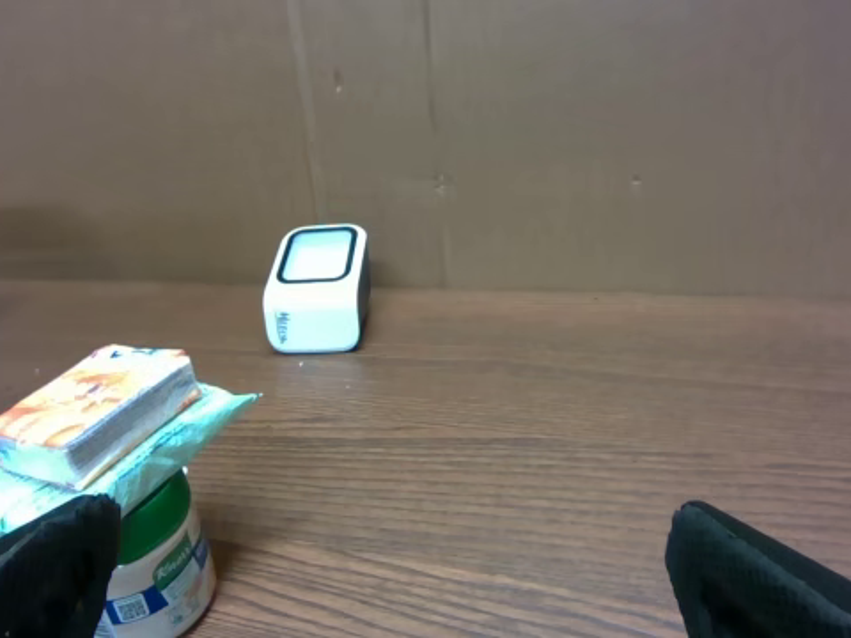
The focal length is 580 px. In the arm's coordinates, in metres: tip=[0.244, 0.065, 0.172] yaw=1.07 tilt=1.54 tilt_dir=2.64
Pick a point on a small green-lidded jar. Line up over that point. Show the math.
Small green-lidded jar: at (153, 550)
Going straight down, the gripper lands: below the picture
Offset right in the picture ~ -0.122 m
Offset up in the picture ~ 0.115 m
Picture right, in the arm's axes = (cos(yaw), sin(yaw)) = (cos(1.07), sin(1.07)) = (0.480, 0.877)
Picture up, in the arm's axes = (-sin(yaw), cos(yaw)) = (-0.877, 0.480)
Move = offset right * picture right + offset up * picture up = -0.122 * (0.480, 0.877) + 0.115 * (-0.877, 0.480) = (-0.159, -0.052) m
Goal = tip + move = (0.244, 0.065) + (-0.159, -0.052) = (0.085, 0.013) m
Length of the move = sqrt((-0.159)**2 + (-0.052)**2) = 0.167 m
Lined up already (within 0.02 m)? 0.167 >= 0.02, so no
